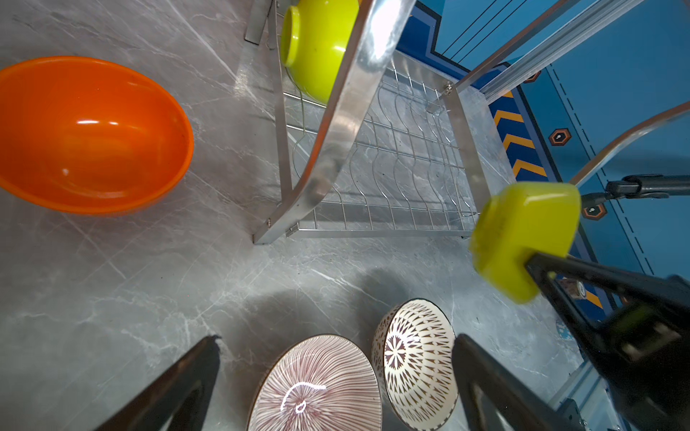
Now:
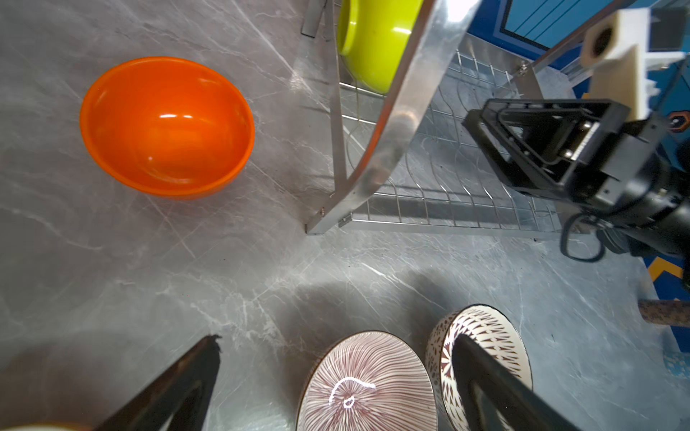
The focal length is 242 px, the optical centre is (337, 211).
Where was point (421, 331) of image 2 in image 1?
[368, 328]
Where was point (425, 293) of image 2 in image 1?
[371, 292]
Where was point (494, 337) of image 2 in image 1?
[430, 326]
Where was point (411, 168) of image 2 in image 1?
[355, 176]
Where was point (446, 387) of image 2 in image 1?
[391, 377]
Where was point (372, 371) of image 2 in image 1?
[323, 373]
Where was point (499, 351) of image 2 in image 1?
[434, 338]
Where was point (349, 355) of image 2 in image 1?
[300, 361]
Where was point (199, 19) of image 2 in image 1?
[125, 14]
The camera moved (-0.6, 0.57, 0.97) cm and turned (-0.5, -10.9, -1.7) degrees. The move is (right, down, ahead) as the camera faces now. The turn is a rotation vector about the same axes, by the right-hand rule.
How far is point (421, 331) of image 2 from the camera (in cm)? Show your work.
Same point in image 1: (368, 328)
Lens distortion: small, but non-square pixels can throw off triangulation
Depth ≈ 27.0 cm
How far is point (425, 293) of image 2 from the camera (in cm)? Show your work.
Same point in image 1: (371, 292)
Lens distortion: small
Corrected for the turn = (371, 292) rotated by (0.5, 10.9, 1.7) degrees = (417, 295)
Disparity in x = 417 - 425 = -8 px, too small to triangulate
Depth ≈ 28.6 cm
